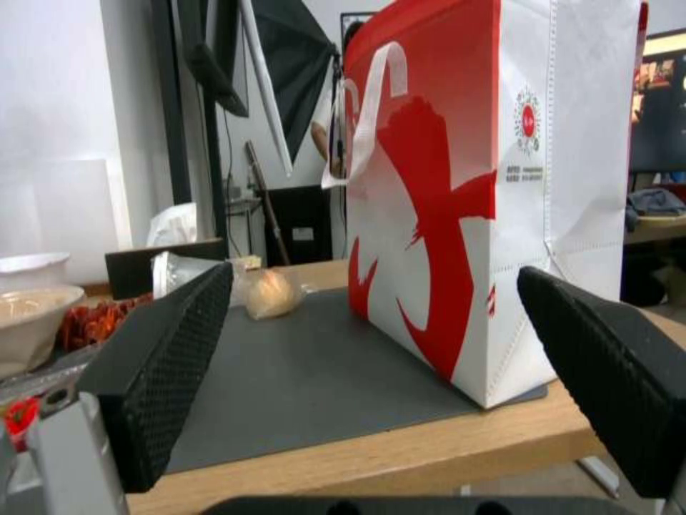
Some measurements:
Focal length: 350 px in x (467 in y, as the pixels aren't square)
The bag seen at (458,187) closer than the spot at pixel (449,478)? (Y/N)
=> N
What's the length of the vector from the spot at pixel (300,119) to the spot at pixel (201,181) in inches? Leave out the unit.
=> 16.4
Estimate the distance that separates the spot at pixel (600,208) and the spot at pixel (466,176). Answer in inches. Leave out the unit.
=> 5.7
